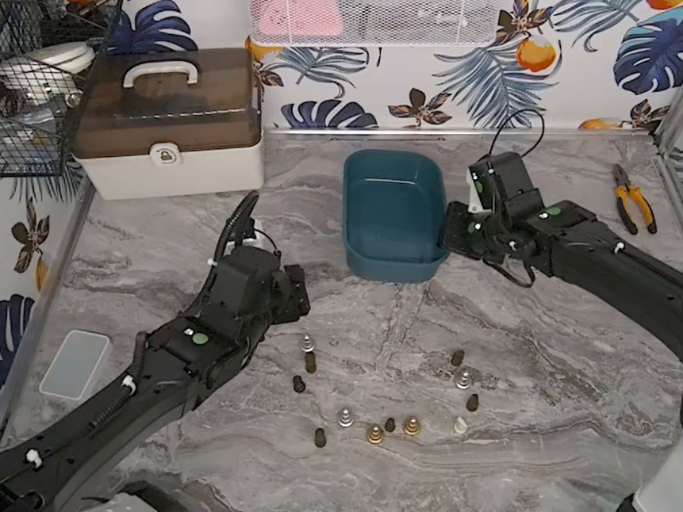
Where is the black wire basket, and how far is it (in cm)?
(6, 75), 81.6 cm
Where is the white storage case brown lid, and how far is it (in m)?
(171, 123), 1.032 m
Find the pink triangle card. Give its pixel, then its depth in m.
(312, 17), 0.900 m
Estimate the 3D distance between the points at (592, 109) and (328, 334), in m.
0.74
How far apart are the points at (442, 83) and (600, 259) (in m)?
0.67
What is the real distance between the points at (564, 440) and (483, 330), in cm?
19.6
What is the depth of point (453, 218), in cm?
81.3
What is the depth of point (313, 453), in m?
0.84
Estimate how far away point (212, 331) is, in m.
0.65
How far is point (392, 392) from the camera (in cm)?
89.9
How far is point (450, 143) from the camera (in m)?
1.24
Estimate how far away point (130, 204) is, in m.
1.13
